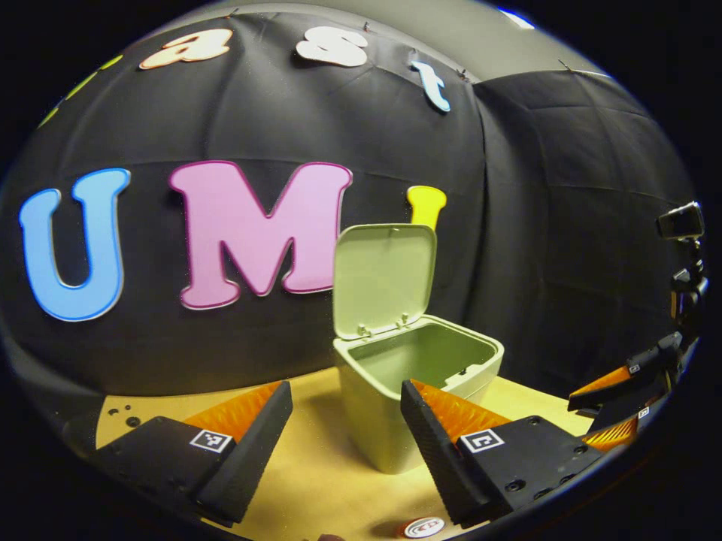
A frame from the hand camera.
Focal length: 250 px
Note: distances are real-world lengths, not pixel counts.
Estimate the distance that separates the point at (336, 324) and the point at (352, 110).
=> 0.534 metres.
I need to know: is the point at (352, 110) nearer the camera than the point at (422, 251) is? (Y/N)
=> N.
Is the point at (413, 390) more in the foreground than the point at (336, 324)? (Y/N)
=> Y.
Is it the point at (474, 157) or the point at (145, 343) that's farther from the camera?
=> The point at (474, 157).
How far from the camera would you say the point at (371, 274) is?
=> 0.354 metres.
